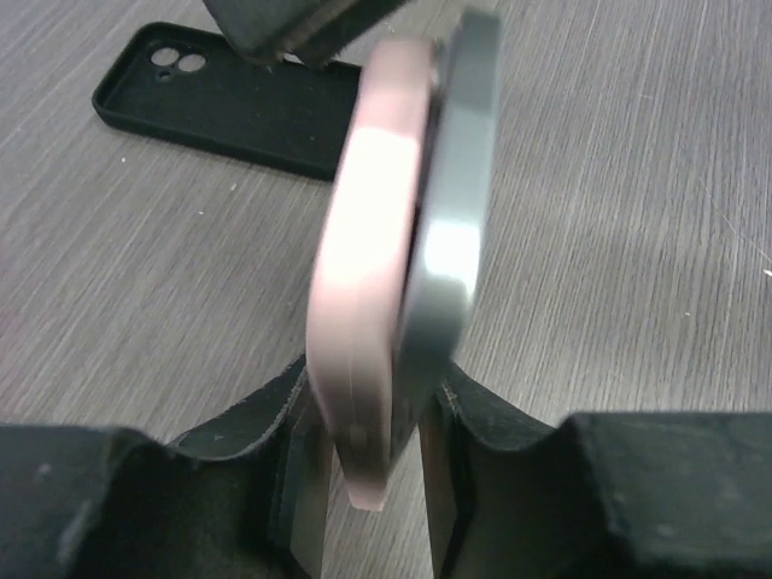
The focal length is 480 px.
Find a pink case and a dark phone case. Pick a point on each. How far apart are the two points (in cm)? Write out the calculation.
Pink case: pixel (360, 268), depth ≈ 5.9 cm
Dark phone case: pixel (280, 117), depth ≈ 26.4 cm
Difference in the image plane ≈ 11.0 cm
Depth difference = 26.4 − 5.9 = 20.5 cm
Distance = √(difference in the image plane² + depth difference²) = √(11.0² + 20.5²) = 23.3 cm
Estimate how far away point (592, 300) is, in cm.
22.9
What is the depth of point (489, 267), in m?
0.234
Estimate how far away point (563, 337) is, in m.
0.221
